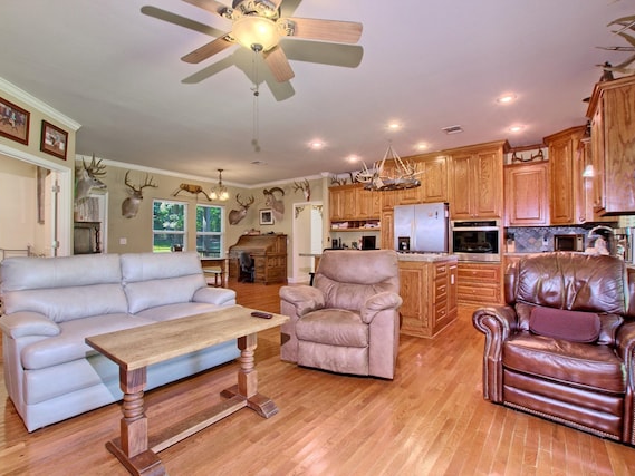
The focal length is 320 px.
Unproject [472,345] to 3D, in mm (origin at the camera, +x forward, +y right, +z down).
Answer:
(3498, 1670, 1160)

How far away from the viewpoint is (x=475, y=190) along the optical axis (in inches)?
212

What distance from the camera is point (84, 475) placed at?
4.86 feet

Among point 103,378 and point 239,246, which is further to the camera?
point 239,246

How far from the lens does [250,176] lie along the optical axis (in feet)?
25.8

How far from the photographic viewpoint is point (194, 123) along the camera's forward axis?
4207 mm

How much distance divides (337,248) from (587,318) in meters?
5.26

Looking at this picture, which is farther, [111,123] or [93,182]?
[93,182]

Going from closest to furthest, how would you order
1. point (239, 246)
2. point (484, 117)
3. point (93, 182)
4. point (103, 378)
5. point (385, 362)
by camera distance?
point (103, 378)
point (385, 362)
point (484, 117)
point (93, 182)
point (239, 246)

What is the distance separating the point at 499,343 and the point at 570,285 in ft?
2.44

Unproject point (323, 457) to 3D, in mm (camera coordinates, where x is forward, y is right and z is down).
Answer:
(1664, 25, 1158)

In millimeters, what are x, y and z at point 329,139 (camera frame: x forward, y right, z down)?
(5014, 181, -1558)

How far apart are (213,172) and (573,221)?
6.76 meters

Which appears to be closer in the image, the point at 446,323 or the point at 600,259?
the point at 600,259

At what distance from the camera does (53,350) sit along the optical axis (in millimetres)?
1859

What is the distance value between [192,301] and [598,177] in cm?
393

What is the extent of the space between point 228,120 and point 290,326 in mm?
2859

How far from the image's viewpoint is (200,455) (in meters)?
1.66

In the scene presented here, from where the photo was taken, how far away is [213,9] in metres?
1.72

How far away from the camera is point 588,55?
2790mm

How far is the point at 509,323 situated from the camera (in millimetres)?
2270

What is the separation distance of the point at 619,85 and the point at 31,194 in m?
7.90

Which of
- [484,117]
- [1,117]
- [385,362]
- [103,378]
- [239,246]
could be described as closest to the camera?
[103,378]
